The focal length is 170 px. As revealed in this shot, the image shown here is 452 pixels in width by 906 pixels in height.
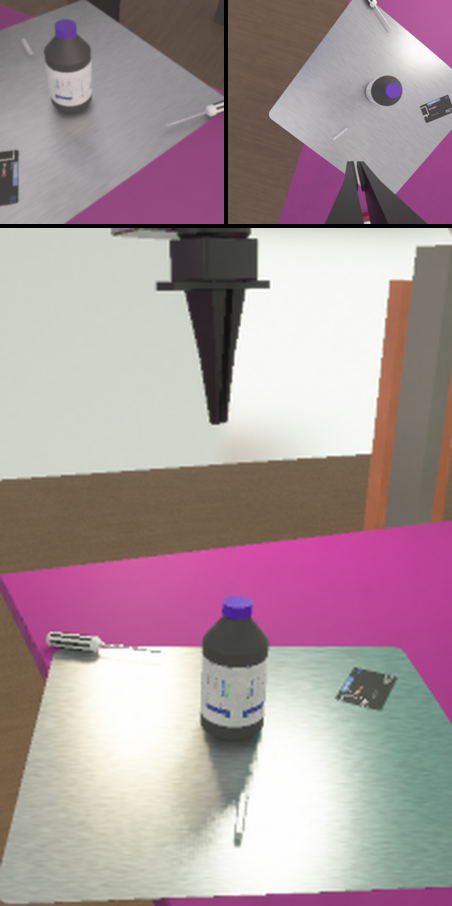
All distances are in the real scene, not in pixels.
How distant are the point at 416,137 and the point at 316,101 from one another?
0.308 metres

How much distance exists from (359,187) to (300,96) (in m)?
0.322

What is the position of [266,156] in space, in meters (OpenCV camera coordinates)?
(-0.621, 0.381, 1.406)

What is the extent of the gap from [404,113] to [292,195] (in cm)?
41.3

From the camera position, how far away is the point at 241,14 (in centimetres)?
128.0

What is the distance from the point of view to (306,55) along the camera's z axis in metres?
1.316

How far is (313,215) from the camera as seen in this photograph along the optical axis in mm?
509

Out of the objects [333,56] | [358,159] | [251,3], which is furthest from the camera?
[251,3]

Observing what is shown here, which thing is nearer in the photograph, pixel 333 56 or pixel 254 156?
pixel 333 56

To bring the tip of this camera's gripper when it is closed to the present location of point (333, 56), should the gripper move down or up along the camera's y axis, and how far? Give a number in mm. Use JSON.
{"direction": "up", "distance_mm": 196}

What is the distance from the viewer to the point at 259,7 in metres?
1.275

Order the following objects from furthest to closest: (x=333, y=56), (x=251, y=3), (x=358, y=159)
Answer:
1. (x=251, y=3)
2. (x=358, y=159)
3. (x=333, y=56)

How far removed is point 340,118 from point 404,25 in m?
0.307

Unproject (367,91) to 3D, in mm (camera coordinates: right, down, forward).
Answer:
(71, -54, 439)

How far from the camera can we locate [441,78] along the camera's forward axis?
1.527 ft

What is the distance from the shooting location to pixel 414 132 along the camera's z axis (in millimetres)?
482

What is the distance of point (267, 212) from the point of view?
146.1cm

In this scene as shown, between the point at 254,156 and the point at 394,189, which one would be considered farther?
the point at 254,156

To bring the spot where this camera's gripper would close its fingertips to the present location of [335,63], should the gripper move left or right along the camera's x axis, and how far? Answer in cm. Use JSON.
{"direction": "left", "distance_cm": 2.5}

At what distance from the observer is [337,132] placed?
0.481 meters

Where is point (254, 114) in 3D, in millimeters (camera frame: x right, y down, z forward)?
(-699, 21, 1366)

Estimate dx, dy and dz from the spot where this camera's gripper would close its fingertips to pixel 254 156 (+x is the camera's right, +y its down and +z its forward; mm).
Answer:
(-732, 334, 1267)

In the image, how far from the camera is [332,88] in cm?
46.7

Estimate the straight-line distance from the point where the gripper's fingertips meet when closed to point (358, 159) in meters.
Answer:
0.368

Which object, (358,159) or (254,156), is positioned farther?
(254,156)

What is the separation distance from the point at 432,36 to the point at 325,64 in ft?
0.992

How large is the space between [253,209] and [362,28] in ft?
5.548
